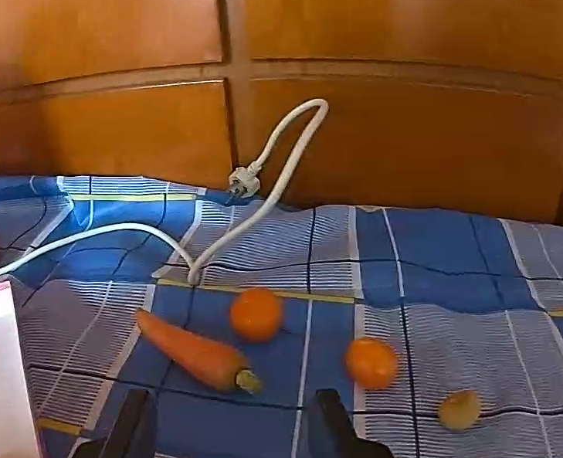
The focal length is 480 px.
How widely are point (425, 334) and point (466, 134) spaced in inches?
9.36

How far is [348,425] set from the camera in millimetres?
99

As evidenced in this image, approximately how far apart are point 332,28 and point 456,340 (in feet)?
1.005

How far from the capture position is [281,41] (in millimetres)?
446

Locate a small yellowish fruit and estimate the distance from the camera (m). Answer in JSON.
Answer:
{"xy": [459, 409], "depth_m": 0.266}

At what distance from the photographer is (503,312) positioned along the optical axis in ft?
1.192

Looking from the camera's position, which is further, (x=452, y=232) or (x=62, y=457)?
(x=452, y=232)

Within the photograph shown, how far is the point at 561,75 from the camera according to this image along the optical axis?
1.402ft

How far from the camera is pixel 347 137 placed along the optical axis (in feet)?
1.604

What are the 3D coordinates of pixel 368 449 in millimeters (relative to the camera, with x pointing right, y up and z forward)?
(19, -45, 90)

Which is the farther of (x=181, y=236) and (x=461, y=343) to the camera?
(x=181, y=236)

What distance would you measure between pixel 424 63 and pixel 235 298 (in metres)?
0.295

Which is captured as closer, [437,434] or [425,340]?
[437,434]

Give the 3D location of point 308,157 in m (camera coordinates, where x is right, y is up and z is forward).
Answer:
(0.029, 0.076, 0.501)

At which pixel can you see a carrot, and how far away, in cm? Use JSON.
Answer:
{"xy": [196, 350], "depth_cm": 30.9}

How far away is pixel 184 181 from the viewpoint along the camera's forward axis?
526 millimetres

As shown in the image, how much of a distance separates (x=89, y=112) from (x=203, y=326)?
11.54 inches

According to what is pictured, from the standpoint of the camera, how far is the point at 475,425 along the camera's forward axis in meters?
0.273

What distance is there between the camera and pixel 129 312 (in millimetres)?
371
